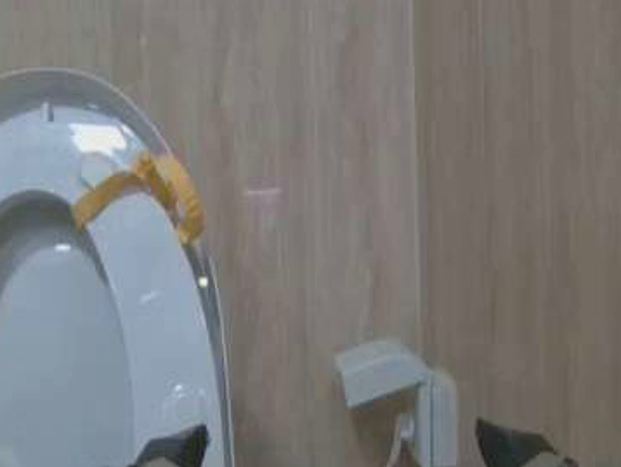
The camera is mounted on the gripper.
From this vantage point, how far off is the point at column 176, row 249, in cm?
=> ~54.0 cm
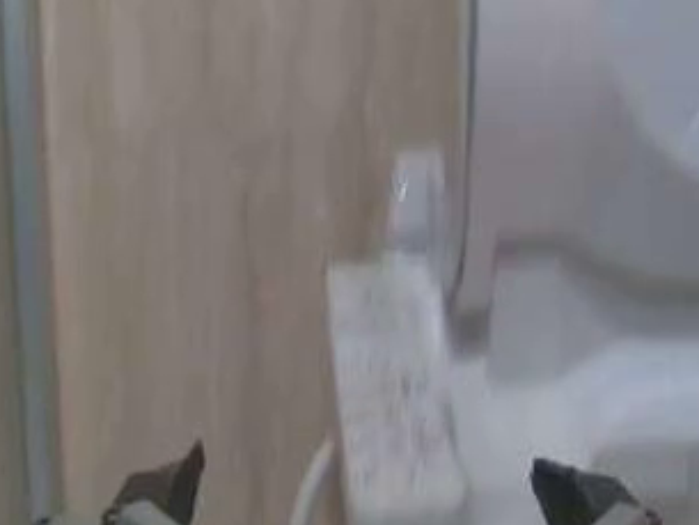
From this vantage point, how far off is the point at column 58, row 69, in cm?
=> ~83.0 cm
